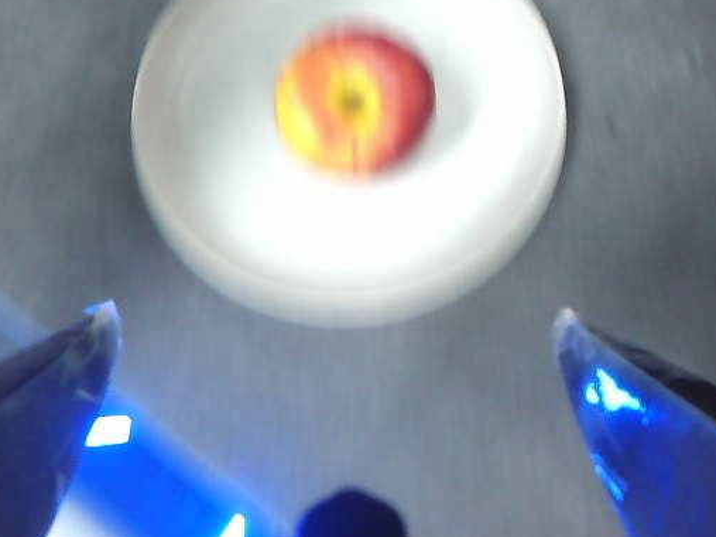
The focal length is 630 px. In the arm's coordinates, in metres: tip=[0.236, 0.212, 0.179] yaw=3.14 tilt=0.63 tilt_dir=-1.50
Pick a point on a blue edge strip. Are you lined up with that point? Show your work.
Blue edge strip: at (150, 492)
Spot straight below the gripper: (357, 352)
Gap right in the picture ≈ -0.095 m
Gap up in the picture ≈ -0.062 m
Picture right, in the arm's axes = (cos(yaw), sin(yaw)) = (cos(3.14), sin(3.14)) = (-1.000, 0.002)
Picture up, in the arm's axes = (-sin(yaw), cos(yaw)) = (-0.002, -1.000)
Move = gap right × picture right + gap up × picture up = -0.095 × (-1.000, 0.002) + (-0.062) × (-0.002, -1.000) = (0.095, 0.062) m
New position = tip + move = (0.236, 0.212) + (0.095, 0.062) = (0.331, 0.274) m
Length of the move = √(0.095² + 0.062²) = 0.113 m
Lined up (within 0.02 m)? 0.113 ≥ 0.02, so no
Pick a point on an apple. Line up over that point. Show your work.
Apple: at (353, 93)
Spot straight below the gripper: (357, 352)
Gap right in the picture ≈ -0.001 m
Gap up in the picture ≈ 0.100 m
Picture right, in the arm's axes = (cos(yaw), sin(yaw)) = (cos(3.14), sin(3.14)) = (-1.000, 0.002)
Picture up, in the arm's axes = (-sin(yaw), cos(yaw)) = (-0.002, -1.000)
Move = gap right × picture right + gap up × picture up = -0.001 × (-1.000, 0.002) + 0.100 × (-0.002, -1.000) = (0.001, -0.100) m
New position = tip + move = (0.236, 0.212) + (0.001, -0.100) = (0.237, 0.112) m
Length of the move = √(0.001² + (-0.100)²) = 0.100 m
Already lined up (within 0.02 m)? 0.100 ≥ 0.02, so no
